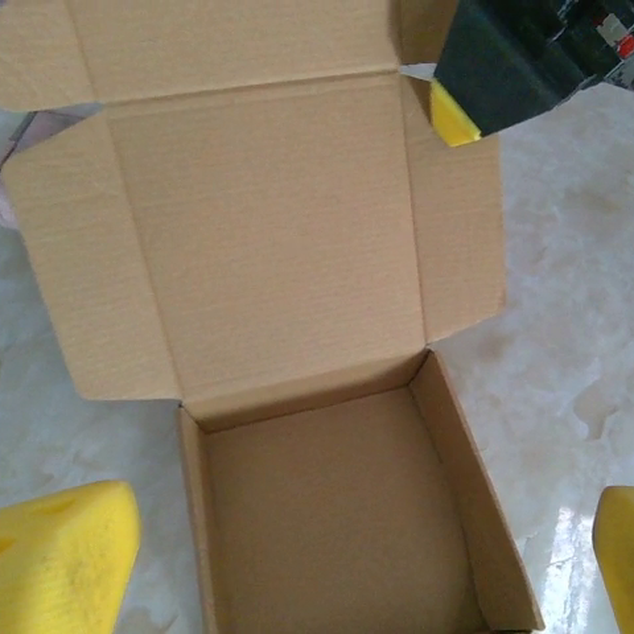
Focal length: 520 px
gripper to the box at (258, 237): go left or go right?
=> left
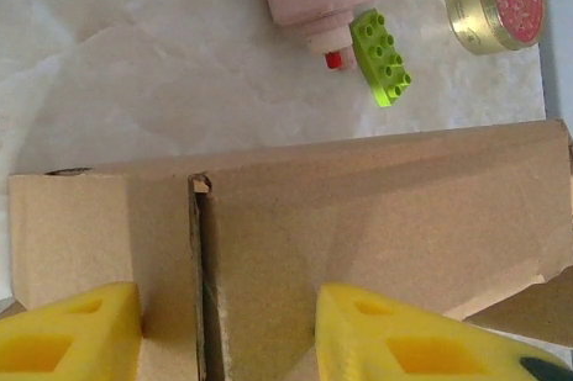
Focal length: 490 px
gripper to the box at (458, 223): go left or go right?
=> right
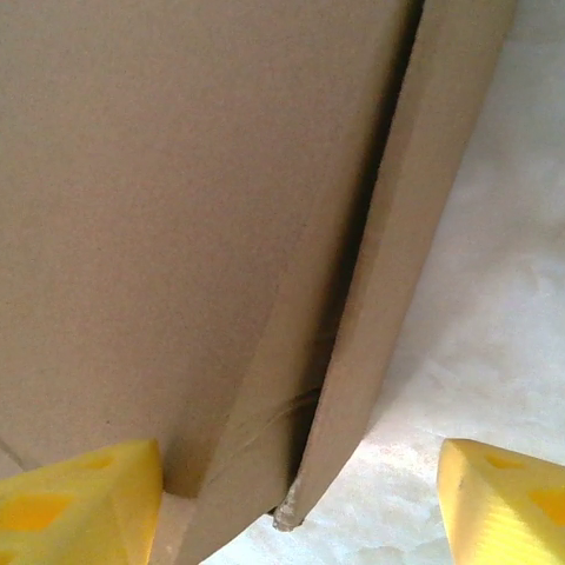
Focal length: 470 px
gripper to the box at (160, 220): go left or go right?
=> left
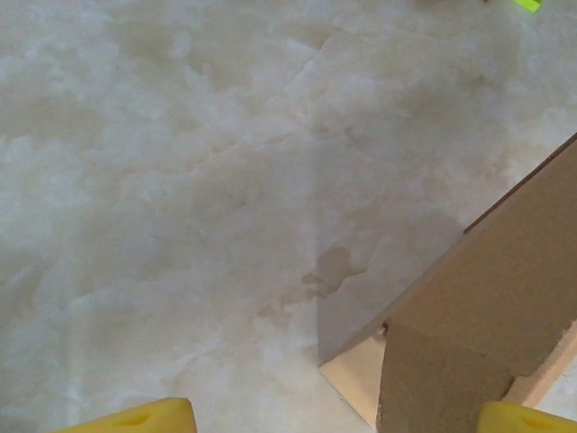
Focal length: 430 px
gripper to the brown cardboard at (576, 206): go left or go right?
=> right
